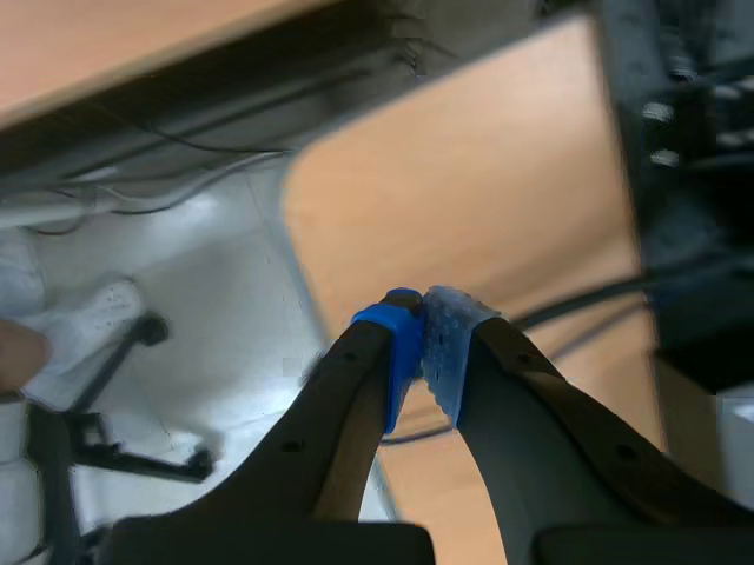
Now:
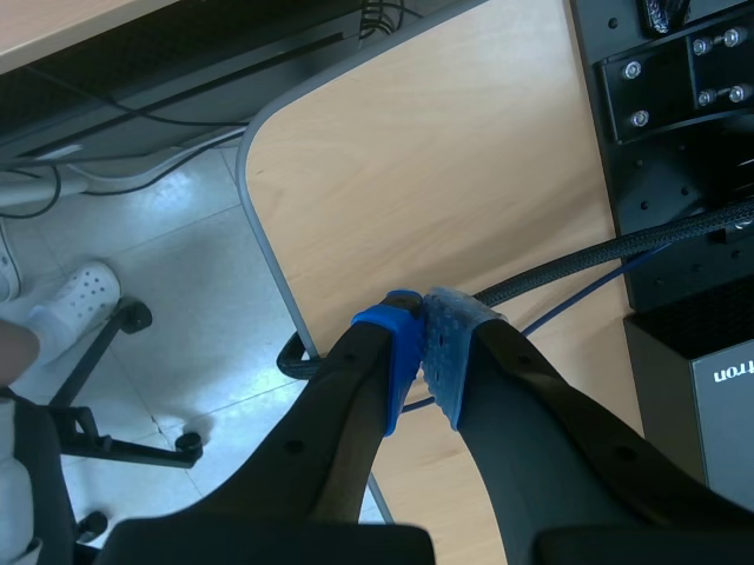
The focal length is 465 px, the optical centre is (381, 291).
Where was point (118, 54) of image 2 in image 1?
[162, 85]
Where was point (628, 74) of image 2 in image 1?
[653, 115]
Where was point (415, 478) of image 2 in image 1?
[434, 505]
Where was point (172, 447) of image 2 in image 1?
[183, 462]
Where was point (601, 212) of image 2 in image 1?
[626, 246]
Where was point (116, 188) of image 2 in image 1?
[144, 208]
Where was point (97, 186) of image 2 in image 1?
[126, 206]
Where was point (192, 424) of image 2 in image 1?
[205, 442]
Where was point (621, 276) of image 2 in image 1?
[646, 309]
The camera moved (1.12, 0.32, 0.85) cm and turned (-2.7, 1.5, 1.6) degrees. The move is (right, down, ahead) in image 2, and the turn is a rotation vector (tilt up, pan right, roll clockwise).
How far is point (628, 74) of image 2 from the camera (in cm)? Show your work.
Match in image 1: (653, 115)
Lens distortion: small
With the camera's turn undone = (653, 115) rotated by (2.7, -1.5, -1.6) degrees = (637, 85)
Shift in y = 85 − 74 = 11 px
Pixels from centre = 85 − 291 = -206 px
Depth = (focal length × move down − pixels from centre × move ahead) ÷ shift = (465 × 0.32 − (-206) × 0.85) ÷ 11 = (148.8 − (-175.1)) ÷ 11 = 323.9 ÷ 11 = 29.4 cm
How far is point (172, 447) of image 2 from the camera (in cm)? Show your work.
Match in image 1: (183, 462)
Lens distortion: small
With the camera's turn undone = (183, 462) rotated by (2.7, -1.5, -1.6) degrees = (176, 445)
Shift in x = 176 − 172 = 4 px, too small to triangulate
Depth ≈ 114.6 cm
